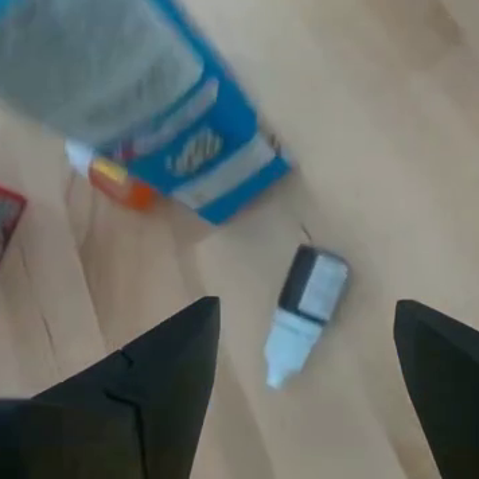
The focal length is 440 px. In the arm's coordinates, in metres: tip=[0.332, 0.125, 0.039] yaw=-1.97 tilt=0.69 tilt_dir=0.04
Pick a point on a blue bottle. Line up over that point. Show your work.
Blue bottle: at (100, 63)
Where the gripper would land: (334, 318)
Offset right in the image ≈ -0.032 m
Offset up in the image ≈ 0.047 m
Image right, in the arm's axes = (cos(yaw), sin(yaw)) = (cos(-1.97), sin(-1.97)) = (-0.389, -0.921)
Image up, in the arm's axes = (-sin(yaw), cos(yaw)) = (0.921, -0.389)
Move = offset right * image right + offset up * image up = -0.032 * (-0.389, -0.921) + 0.047 * (0.921, -0.389) = (0.056, 0.011) m
New position = tip + move = (0.332, 0.125) + (0.056, 0.011) = (0.388, 0.136) m
Distance to move = sqrt(0.056^2 + 0.011^2) = 0.057 m
Already lined up (within 0.02 m)? 0.057 >= 0.02, so no
